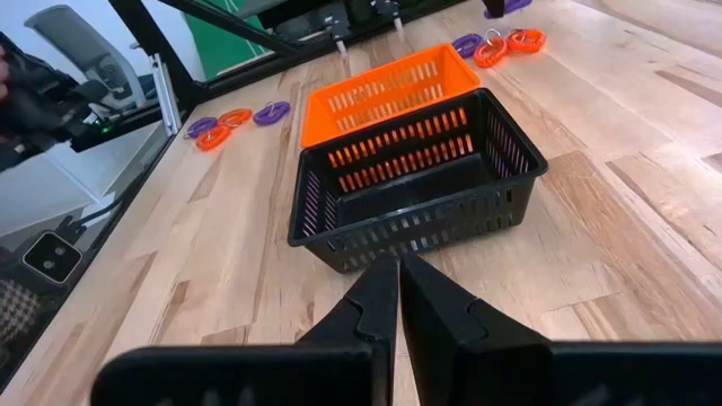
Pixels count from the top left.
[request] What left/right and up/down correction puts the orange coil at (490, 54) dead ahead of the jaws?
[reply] 5.5 inches to the right / 2.7 inches up
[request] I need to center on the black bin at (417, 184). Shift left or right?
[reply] Right
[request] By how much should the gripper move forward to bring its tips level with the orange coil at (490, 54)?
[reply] Roughly 15.0 inches
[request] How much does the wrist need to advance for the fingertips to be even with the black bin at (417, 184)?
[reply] Roughly 7.6 inches
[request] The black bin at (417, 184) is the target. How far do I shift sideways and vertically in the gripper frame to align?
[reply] 1.3 inches to the right / 1.4 inches down
